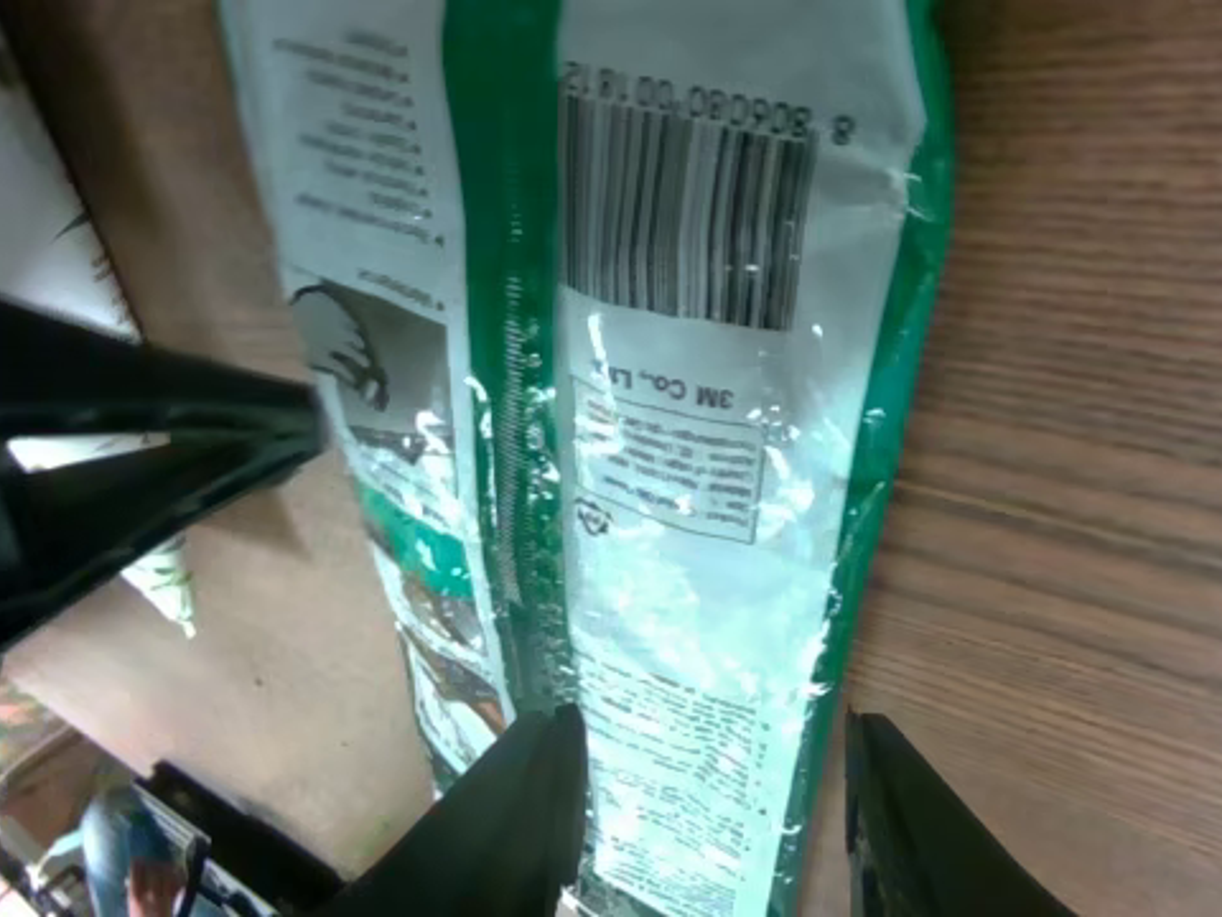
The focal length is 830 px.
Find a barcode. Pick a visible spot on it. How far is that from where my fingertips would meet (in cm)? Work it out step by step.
Where the fingertips would meet: at (691, 759), depth ≈ 9.5 cm
Barcode: at (681, 189), depth ≈ 10.8 cm
Forward = object depth - fingertip depth = 10.8 - 9.5 = 1.3 cm
Right of the fingertips ≈ -0.1 cm
Down from the fingertips ≈ -7.0 cm
Straight-line distance = √(forward² + right² + down²) = √(1.3² + (-0.1)² + (-7.0)²) = 7.1 cm
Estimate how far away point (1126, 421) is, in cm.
10.9
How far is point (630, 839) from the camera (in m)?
0.21
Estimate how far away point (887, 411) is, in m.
0.12
